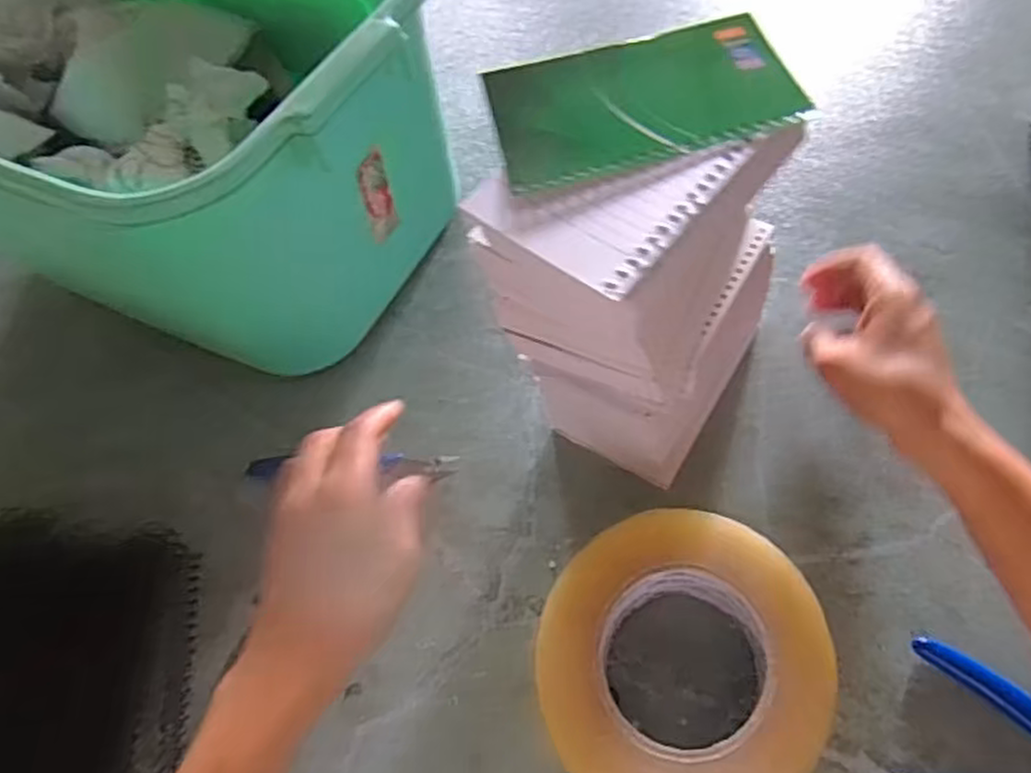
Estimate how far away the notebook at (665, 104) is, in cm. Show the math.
Edge pixels: (496, 136), (788, 69)
True span ≈ 12.9 cm
Span in pixels = √((788 − 496)² + (136 − 69)²) = 300 px
Focal length ≈ 730 px
Depth = focal length × true span / span in pixels = 730 × 12.9 / 300 = 31.4 cm
